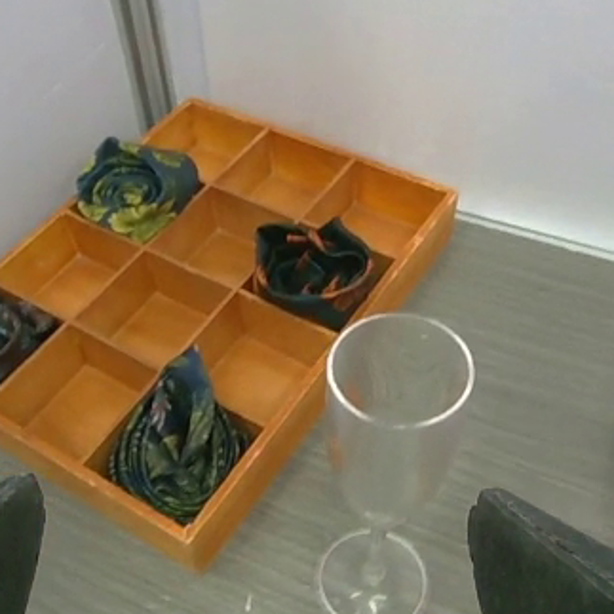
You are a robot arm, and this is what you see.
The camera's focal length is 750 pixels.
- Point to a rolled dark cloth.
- (173, 441)
